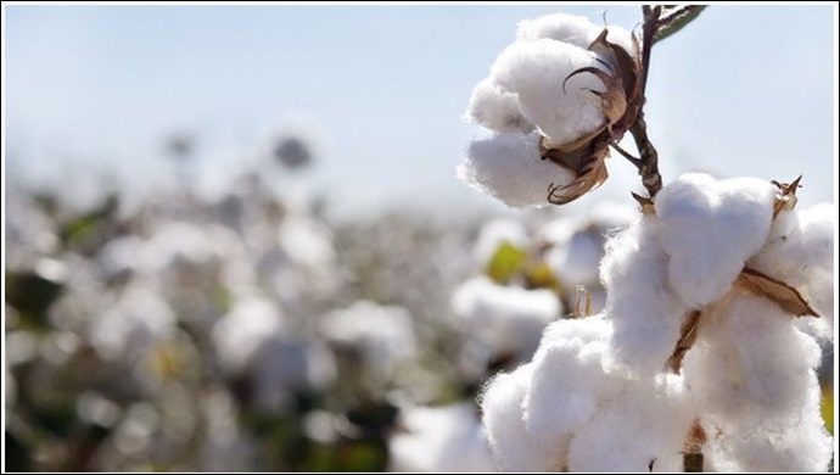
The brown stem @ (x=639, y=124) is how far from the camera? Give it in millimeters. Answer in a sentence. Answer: The camera is separated from the brown stem @ (x=639, y=124) by 814mm.
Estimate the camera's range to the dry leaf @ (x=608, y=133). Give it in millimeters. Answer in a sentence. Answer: The dry leaf @ (x=608, y=133) is at a depth of 821mm.
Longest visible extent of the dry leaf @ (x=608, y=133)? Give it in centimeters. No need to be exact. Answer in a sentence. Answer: Measured along its longest side, the dry leaf @ (x=608, y=133) is about 7cm.
